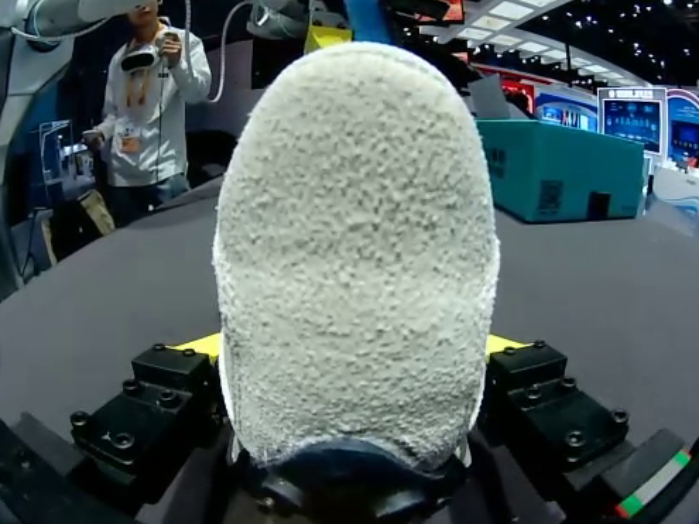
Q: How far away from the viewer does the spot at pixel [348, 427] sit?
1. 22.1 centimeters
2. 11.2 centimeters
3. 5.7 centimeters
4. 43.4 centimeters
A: 3.
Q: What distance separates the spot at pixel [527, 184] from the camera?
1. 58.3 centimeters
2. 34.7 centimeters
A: 2.
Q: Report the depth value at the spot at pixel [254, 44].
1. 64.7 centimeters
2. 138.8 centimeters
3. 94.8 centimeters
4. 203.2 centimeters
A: 4.
